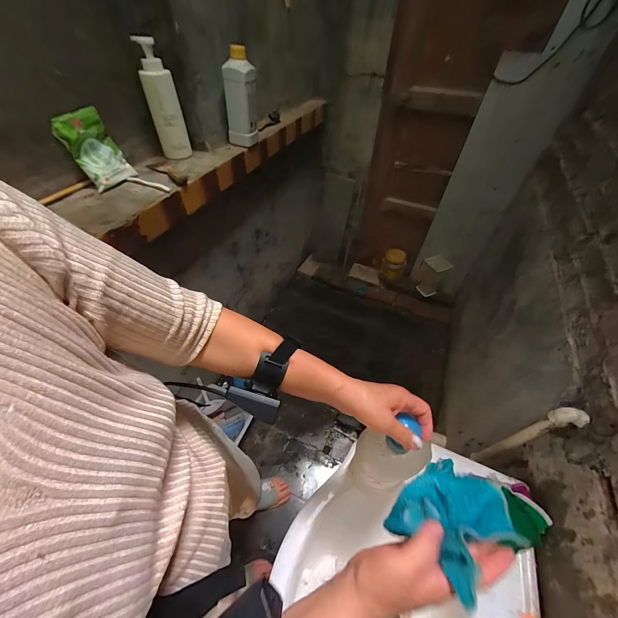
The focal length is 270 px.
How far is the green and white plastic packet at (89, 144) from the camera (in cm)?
65.1
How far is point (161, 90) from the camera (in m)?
0.702
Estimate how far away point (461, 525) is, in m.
0.268
